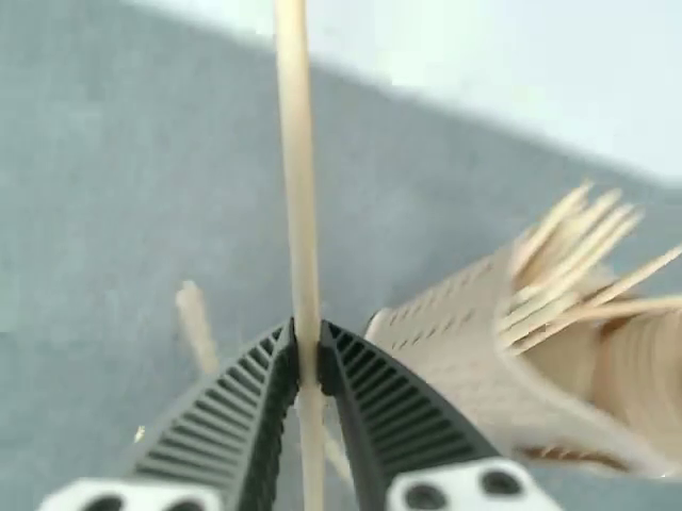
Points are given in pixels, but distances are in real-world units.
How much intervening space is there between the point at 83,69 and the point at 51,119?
4.7 cm

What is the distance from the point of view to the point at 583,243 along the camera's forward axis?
0.230m

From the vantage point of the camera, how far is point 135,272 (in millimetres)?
310

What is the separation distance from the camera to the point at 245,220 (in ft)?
1.150

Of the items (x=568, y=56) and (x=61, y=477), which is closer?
(x=61, y=477)

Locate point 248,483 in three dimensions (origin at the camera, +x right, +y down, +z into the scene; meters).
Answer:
(-0.015, 0.037, 0.080)

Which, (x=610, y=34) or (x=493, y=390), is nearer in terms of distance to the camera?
(x=493, y=390)

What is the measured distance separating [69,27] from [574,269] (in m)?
0.369

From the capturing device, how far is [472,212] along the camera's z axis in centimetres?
43.9

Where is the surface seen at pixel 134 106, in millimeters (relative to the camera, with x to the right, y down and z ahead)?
(-146, -107, 346)

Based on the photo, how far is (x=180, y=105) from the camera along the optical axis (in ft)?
1.179

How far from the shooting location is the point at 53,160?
313mm

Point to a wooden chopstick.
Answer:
(296, 160)

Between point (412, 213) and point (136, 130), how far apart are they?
22.4cm

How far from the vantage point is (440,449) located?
0.084 meters

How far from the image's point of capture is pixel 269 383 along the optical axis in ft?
0.334

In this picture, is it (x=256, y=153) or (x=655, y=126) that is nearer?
(x=256, y=153)
